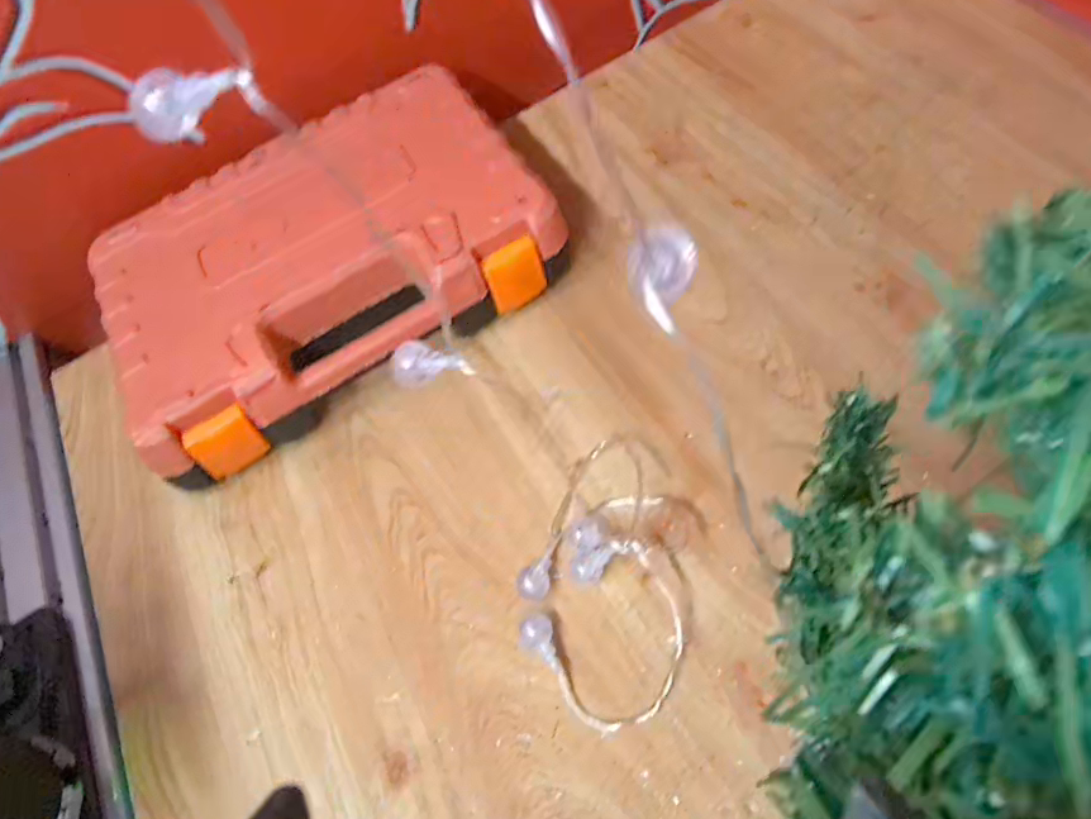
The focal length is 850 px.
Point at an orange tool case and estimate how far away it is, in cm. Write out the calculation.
Position in the image: (257, 294)
Opposite edges: (117, 380), (521, 161)
Size in pixels = sqrt((521 - 117)^2 + (380 - 161)^2) = 460 px
True size ≈ 26.4 cm
Depth = focal length * true size / size in pixels = 850 * 26.4 / 460 = 48.8 cm
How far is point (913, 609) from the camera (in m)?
0.134
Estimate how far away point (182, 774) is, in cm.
40.7
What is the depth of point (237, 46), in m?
0.562
